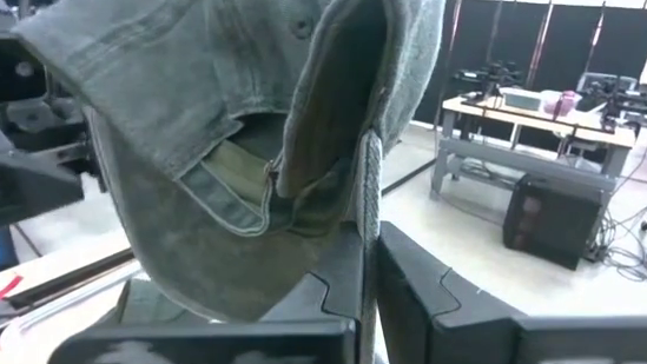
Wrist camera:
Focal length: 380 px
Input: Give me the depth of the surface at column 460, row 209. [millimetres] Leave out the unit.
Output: 3027
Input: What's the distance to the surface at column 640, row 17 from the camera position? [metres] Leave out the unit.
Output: 3.134
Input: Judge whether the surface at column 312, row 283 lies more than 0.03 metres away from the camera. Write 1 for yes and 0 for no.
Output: 1
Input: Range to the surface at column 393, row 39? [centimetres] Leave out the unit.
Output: 10.0
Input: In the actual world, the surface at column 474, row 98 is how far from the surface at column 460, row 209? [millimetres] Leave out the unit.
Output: 888
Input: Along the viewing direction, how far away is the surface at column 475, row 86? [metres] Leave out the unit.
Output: 3.091
